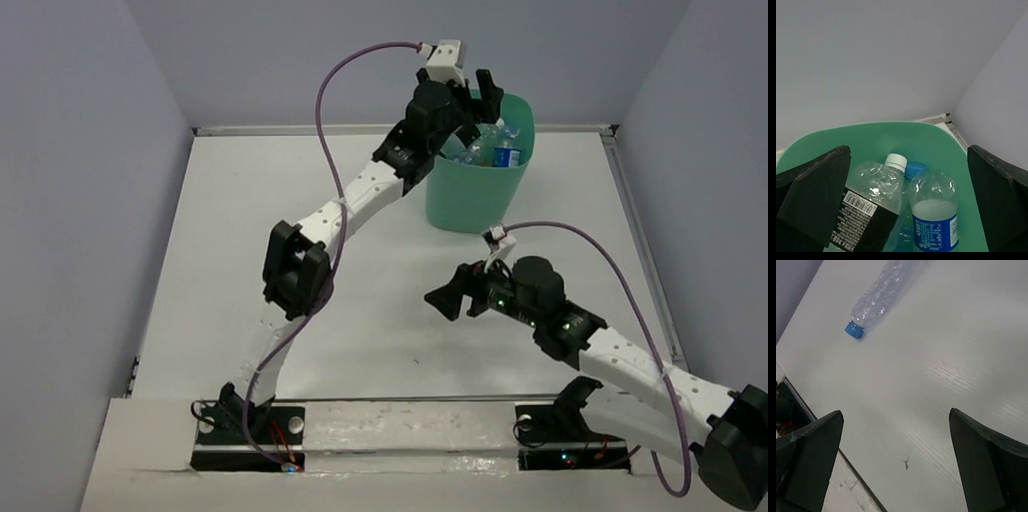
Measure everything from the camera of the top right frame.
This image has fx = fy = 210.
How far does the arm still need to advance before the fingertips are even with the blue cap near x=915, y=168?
Approximately 0.058 m.
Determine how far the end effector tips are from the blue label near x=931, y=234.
That's about 0.141 m.
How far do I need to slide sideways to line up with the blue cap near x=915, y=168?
I'd say 0.004 m right.
